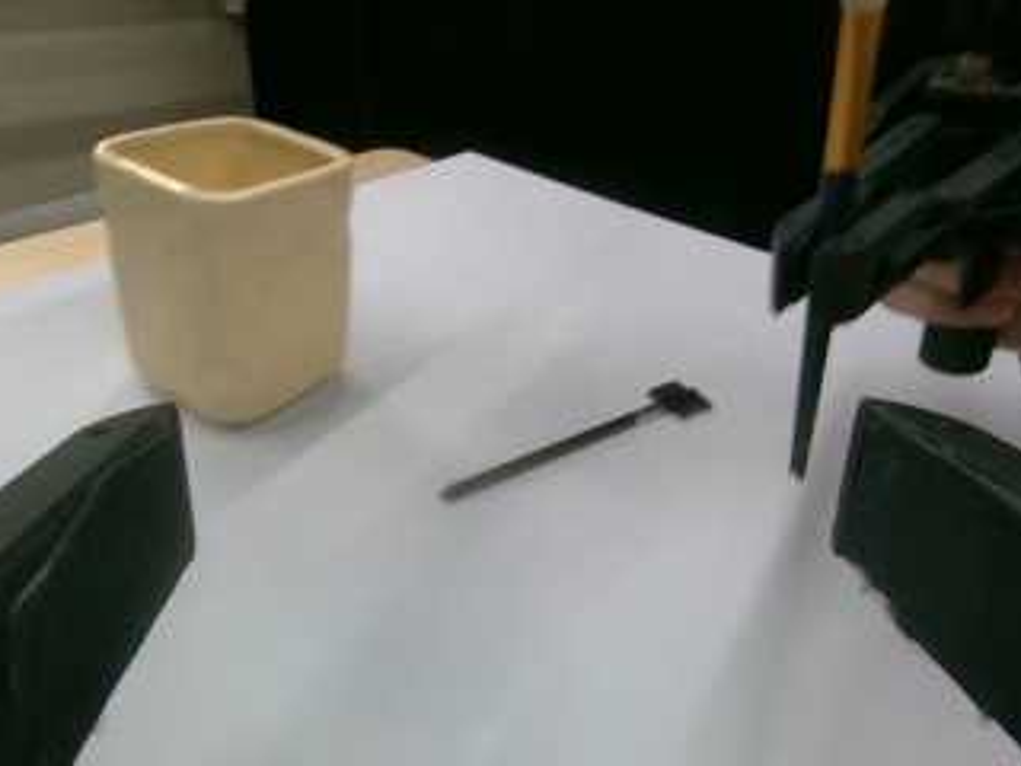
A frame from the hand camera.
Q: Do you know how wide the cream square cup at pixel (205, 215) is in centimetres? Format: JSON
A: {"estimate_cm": 9.8}
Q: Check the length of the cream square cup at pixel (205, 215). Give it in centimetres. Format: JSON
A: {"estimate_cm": 13.9}
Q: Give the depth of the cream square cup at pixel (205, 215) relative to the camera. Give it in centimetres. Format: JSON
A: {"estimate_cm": 24.6}
